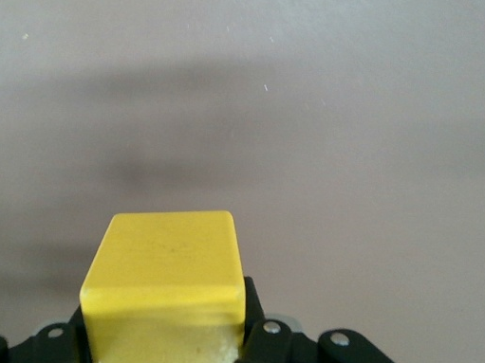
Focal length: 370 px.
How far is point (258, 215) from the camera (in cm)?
40.8
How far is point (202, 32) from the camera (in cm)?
35.3
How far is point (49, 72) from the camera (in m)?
0.388
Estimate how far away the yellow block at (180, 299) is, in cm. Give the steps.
True span ≈ 5.1 cm
Opposite edges: (80, 299), (244, 299)
Span in the image = 244 − 80 = 164 px
Depth = focal length × true span ÷ span in the image = 370 × 5.1 ÷ 164 = 11.5 cm
